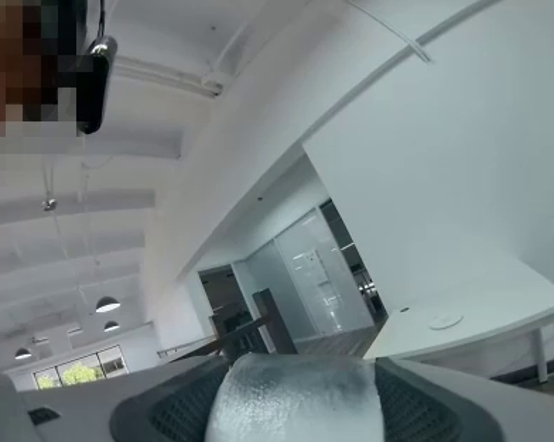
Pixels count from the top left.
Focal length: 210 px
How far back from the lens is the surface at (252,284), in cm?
Measured from the camera, the surface at (252,284) is 512cm away.
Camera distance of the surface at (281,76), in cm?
From where the picture was taken, the surface at (281,76) is about 174cm away.
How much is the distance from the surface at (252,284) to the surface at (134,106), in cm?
Measured point to point, the surface at (252,284) and the surface at (134,106) are 426cm apart.
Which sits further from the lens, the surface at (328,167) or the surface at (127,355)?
Of the two, the surface at (127,355) and the surface at (328,167), the farther is the surface at (127,355).
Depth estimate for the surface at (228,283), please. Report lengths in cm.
From the viewpoint of this photo, the surface at (228,283) is 508cm away.
